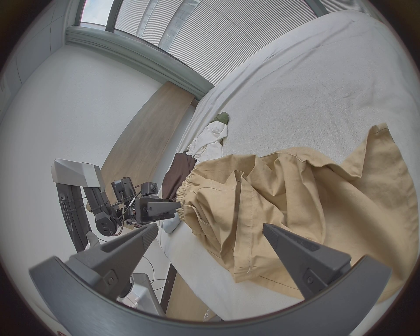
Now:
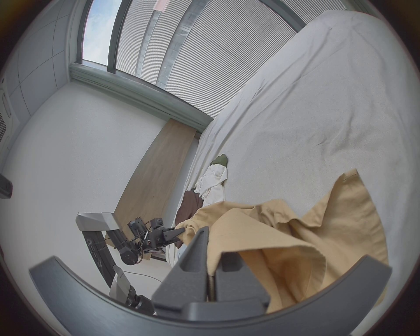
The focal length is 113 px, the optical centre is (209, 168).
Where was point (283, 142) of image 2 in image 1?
[301, 95]
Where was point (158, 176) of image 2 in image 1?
[148, 139]
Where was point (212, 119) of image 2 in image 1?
[213, 86]
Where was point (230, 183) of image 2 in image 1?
[230, 141]
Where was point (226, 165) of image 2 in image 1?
[226, 123]
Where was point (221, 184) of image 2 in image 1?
[219, 141]
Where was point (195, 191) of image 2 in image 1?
[187, 153]
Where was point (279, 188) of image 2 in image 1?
[297, 139]
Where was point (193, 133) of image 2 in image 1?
[191, 99]
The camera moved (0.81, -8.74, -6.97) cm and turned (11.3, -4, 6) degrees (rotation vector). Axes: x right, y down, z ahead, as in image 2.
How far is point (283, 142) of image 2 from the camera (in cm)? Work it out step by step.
In image 1: (301, 95)
Lens distortion: too large to triangulate
Depth: about 28.8 cm
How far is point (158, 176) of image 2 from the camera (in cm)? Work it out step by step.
In image 1: (148, 139)
Lens distortion: too large to triangulate
Depth: about 100.0 cm
